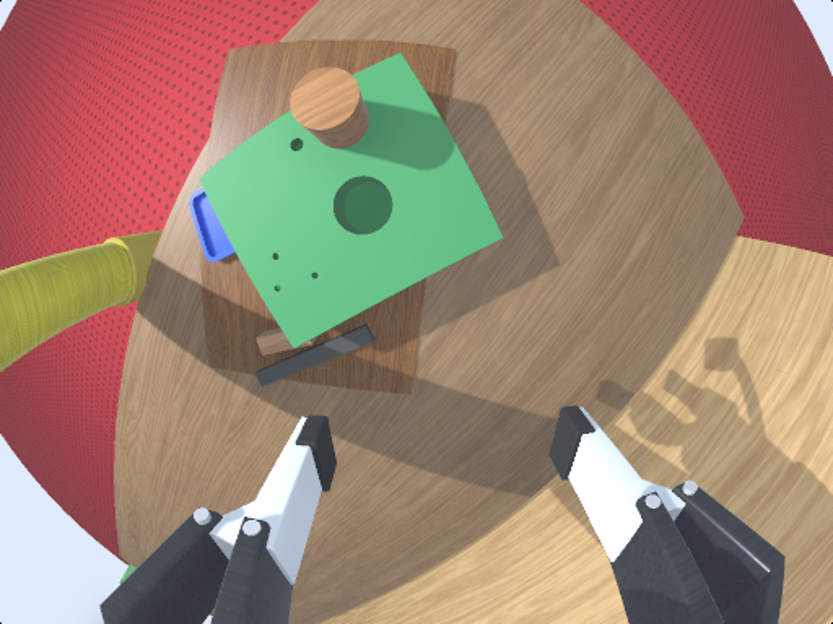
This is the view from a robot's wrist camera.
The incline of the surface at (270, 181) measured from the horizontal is 0°.
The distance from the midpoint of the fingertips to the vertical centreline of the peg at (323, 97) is 0.16m.
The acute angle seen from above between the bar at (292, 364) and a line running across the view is 23°.
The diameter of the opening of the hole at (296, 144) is 0.01m.
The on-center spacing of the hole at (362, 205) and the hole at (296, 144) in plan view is 0.07m.
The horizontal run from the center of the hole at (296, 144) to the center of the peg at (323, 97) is 0.04m.
